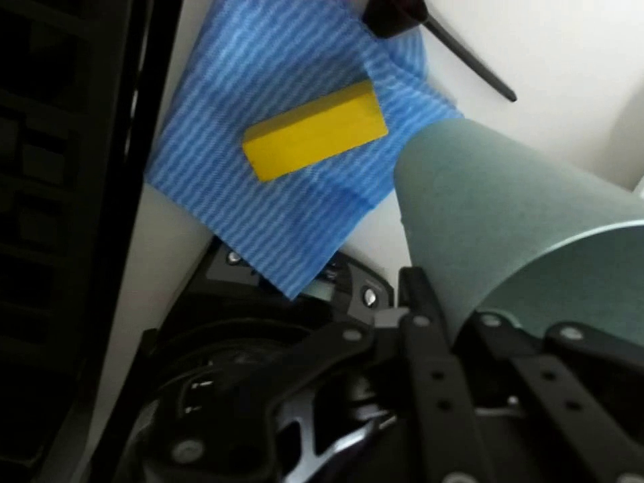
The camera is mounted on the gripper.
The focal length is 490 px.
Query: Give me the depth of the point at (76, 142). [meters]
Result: 0.290m
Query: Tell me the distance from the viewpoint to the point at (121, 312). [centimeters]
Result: 39.8cm
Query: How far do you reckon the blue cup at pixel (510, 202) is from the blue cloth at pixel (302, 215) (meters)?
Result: 0.200m
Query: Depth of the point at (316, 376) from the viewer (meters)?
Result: 0.104m
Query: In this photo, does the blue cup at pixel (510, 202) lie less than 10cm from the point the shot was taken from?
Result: no
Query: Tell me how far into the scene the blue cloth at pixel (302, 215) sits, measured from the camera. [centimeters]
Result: 33.1cm
